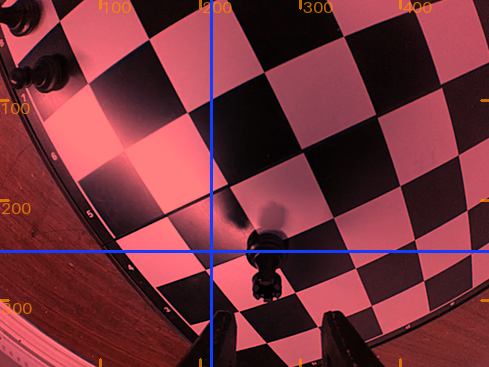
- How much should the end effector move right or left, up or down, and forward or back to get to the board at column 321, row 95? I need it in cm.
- Right 1.5 cm, up 7.1 cm, forward 4.2 cm.
